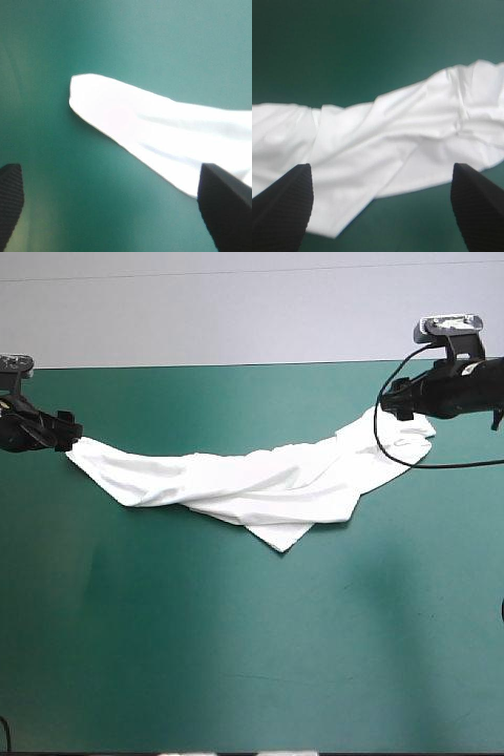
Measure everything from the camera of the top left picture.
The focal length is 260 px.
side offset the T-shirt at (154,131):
52 mm to the right
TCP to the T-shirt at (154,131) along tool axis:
177 mm
